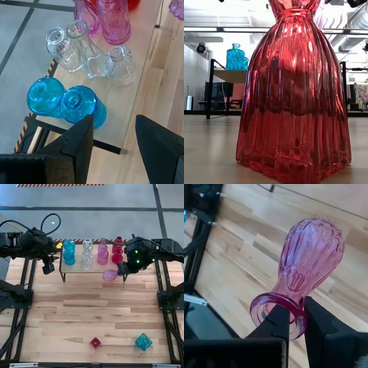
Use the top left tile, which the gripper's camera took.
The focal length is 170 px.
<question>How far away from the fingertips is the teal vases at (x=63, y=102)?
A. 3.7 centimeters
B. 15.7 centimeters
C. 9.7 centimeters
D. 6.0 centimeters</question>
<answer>B. 15.7 centimeters</answer>
